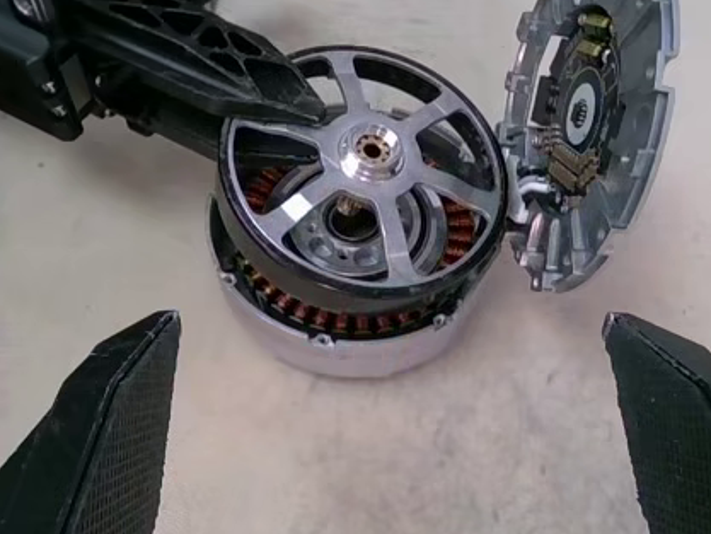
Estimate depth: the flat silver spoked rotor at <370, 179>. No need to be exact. Around 17 cm.
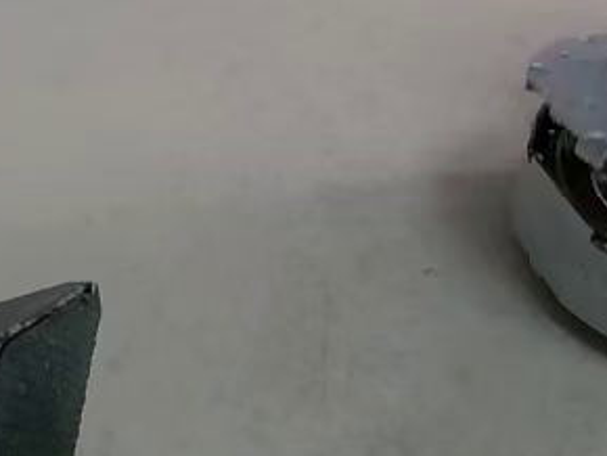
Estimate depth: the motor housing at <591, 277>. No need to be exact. Around 18 cm.
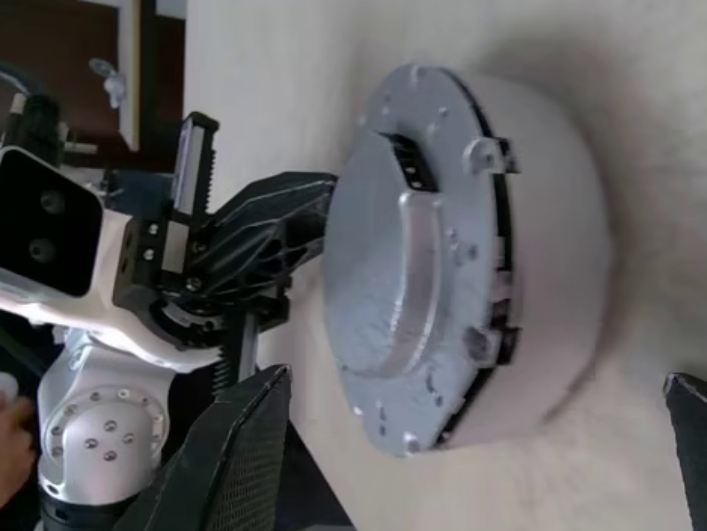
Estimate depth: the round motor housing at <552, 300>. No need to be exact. Around 10 cm.
